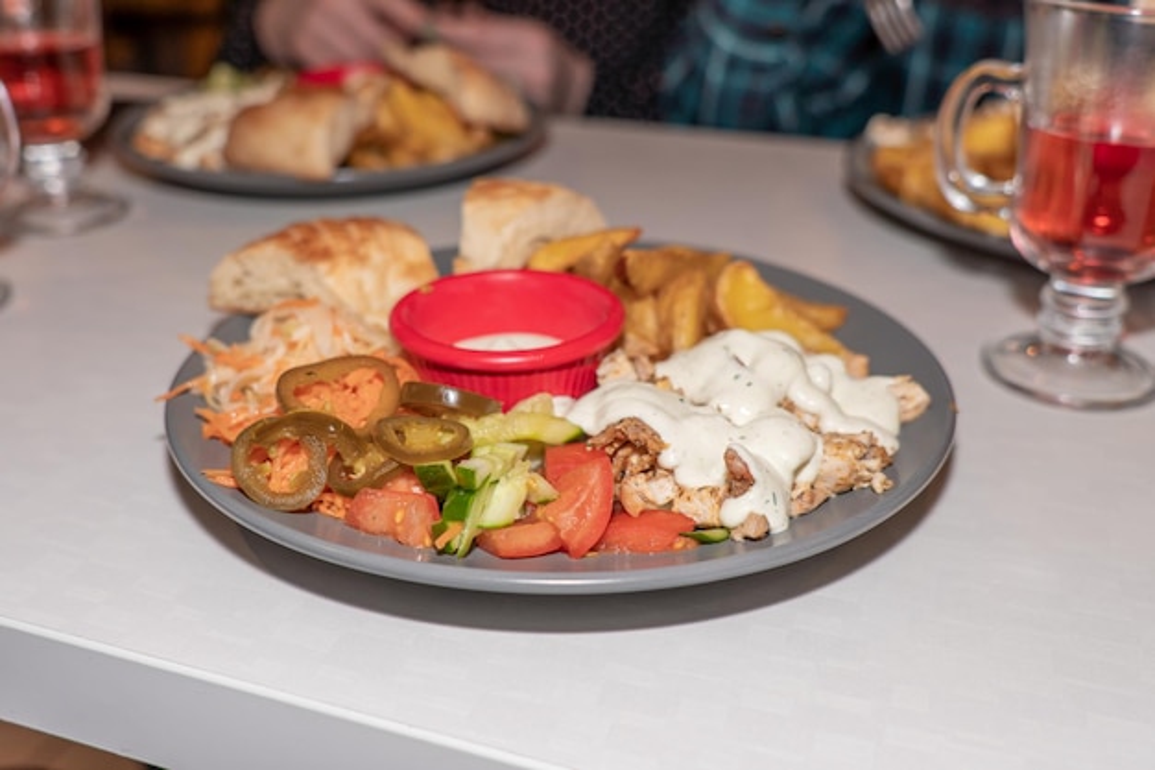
Which of the toasted bread slice at (325, 268) and the cucumber slice at (521, 429) is at the front, depth-wise?
Answer:
the cucumber slice
Depth reading at the green jalapeno slice at (334, 377)? No need to be exact. Spell it out.
Answer:
sixty-four centimetres
If you stretched a string from the food platter at (602, 569) straight to the red sauce bowl at (508, 316), how long would it be? No need to be exact. Spell it out.
Answer:
seventeen centimetres
What's the physical length of the food platter at (602, 569)? No need to be exact. Spell it out.
Answer:
twenty-two centimetres
Quick question, how long is the toasted bread slice at (325, 268)? No need to be exact. Spell it out.
Answer:
eight centimetres
Not the pixel distance, the real one: how far is the green jalapeno slice at (334, 377) from the cucumber slice at (521, 429)? No need to be exact. Spell it out.
Answer:
seven centimetres
Tell me the actual length of the red sauce bowl at (508, 316). No need to be exact. Spell it out.
Answer:
eight centimetres
